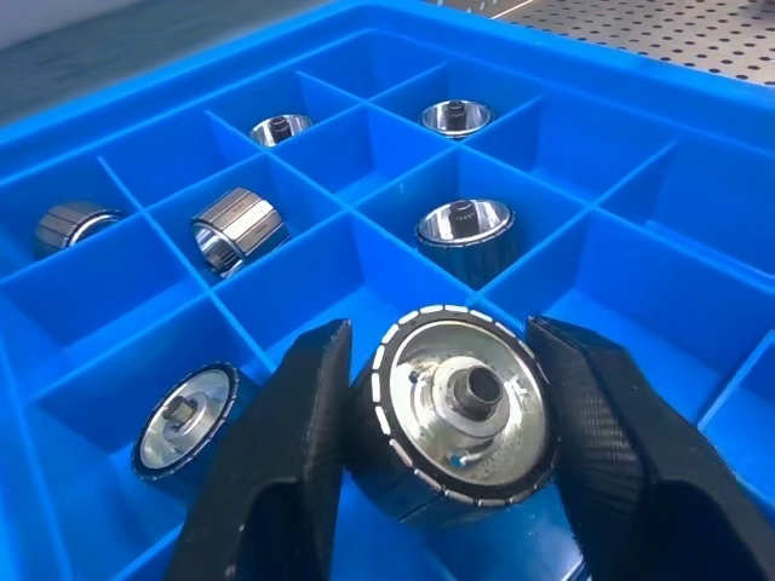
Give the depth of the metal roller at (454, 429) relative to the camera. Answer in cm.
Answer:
7.8
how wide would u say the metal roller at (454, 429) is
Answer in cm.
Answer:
3.7
